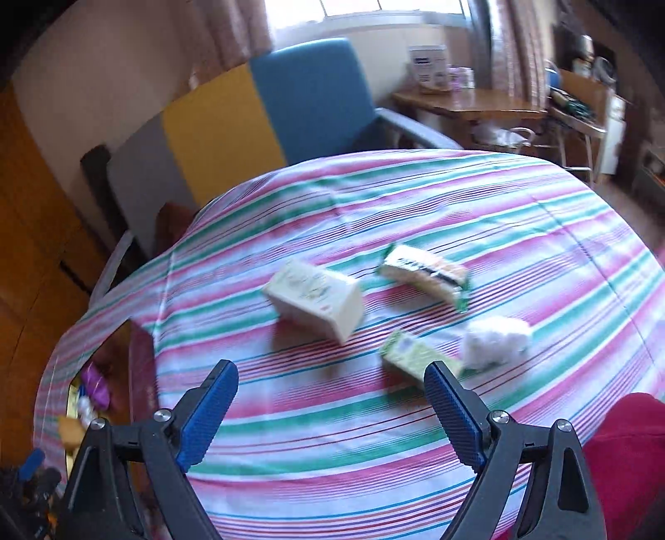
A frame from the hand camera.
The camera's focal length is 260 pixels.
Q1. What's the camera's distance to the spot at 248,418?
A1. 9.1 in

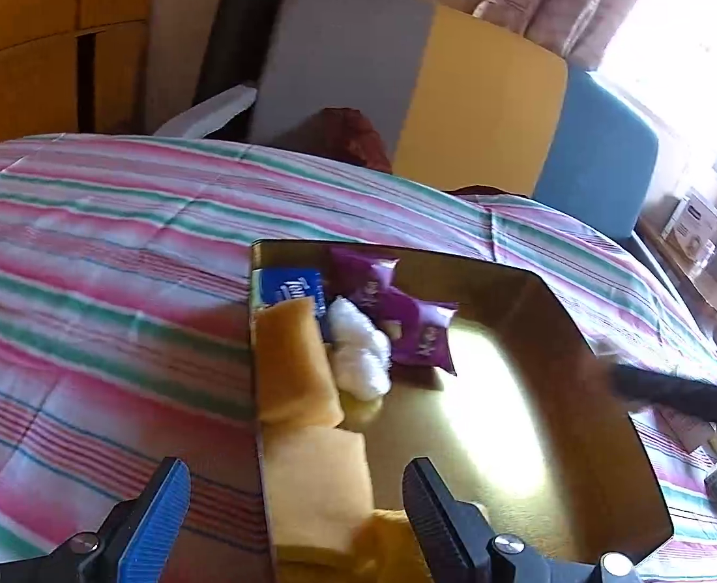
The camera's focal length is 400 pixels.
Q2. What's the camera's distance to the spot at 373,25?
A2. 33.4 in

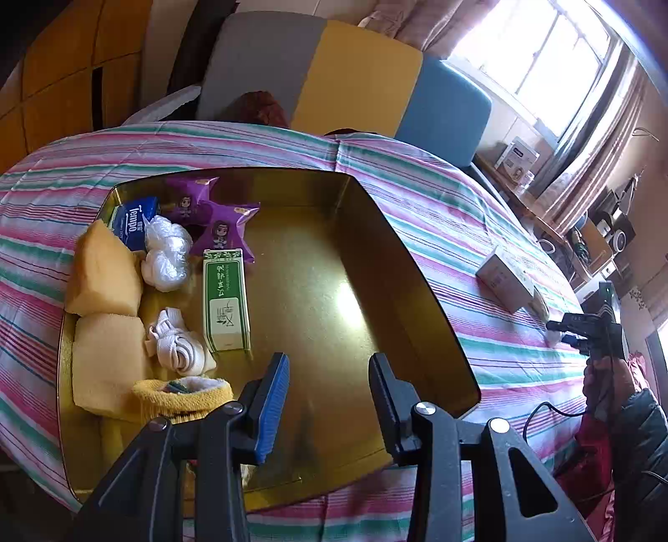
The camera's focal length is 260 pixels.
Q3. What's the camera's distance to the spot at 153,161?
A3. 11.3 in

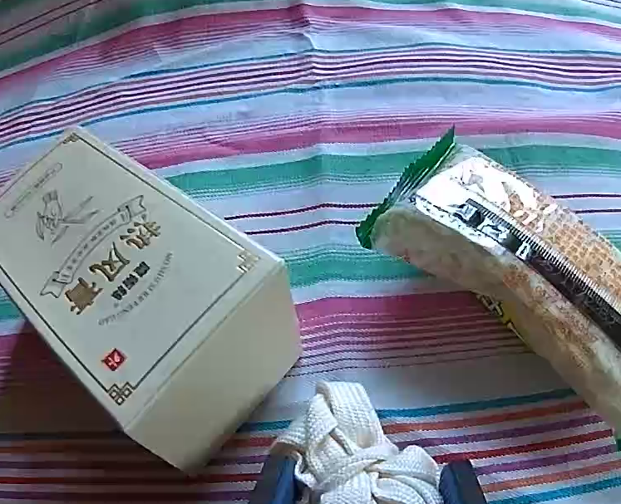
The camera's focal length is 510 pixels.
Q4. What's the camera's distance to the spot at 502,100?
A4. 8.5 in

